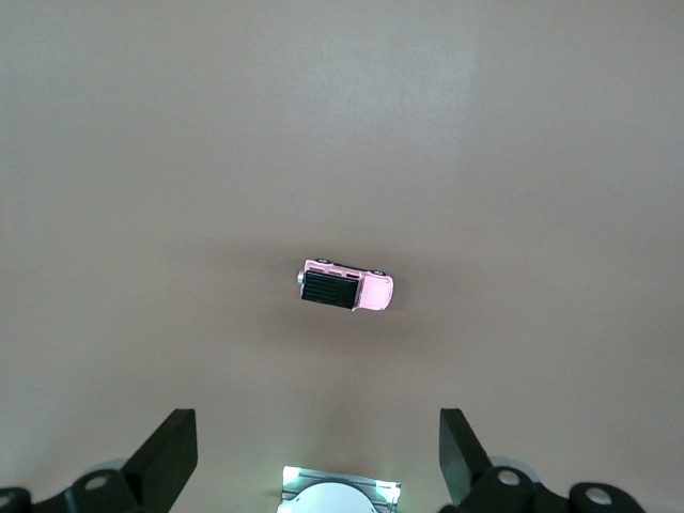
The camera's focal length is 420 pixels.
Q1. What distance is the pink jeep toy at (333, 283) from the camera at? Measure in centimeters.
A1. Approximately 54.4 cm

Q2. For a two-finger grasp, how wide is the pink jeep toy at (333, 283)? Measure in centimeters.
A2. Approximately 5.6 cm

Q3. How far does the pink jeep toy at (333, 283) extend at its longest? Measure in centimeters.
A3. Approximately 12.9 cm

